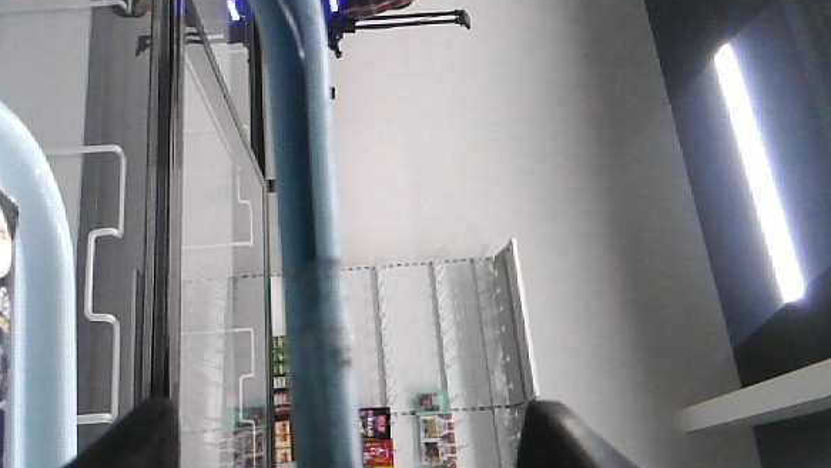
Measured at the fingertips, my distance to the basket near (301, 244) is 4.0 centimetres.
